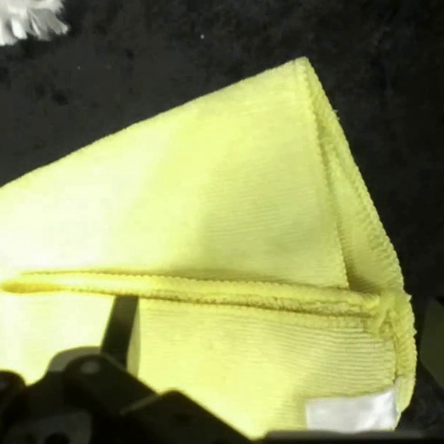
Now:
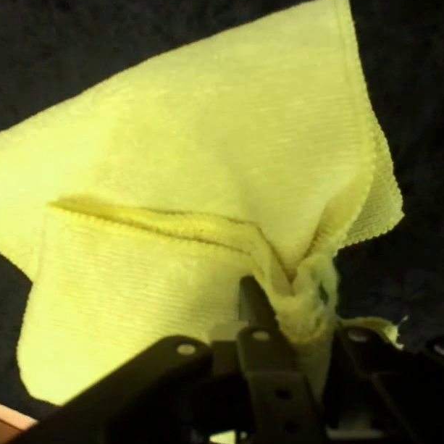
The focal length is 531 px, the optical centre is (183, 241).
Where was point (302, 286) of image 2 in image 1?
moved
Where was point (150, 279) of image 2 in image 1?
hidden
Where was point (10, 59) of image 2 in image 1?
[0, 147]
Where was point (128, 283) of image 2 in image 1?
out of view
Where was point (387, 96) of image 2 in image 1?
[404, 222]
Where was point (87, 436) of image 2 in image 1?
on the gripper
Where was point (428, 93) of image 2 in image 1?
out of view
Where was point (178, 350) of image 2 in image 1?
on the gripper
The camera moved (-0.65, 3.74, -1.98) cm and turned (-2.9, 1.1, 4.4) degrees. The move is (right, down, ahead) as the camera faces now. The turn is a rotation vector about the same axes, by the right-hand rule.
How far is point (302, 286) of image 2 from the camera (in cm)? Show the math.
In image 1: it moved, so can't triangulate
Estimated depth ≈ 15.0 cm
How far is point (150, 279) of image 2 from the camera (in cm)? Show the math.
In image 1: hidden, so can't triangulate
Estimated depth ≈ 16.9 cm
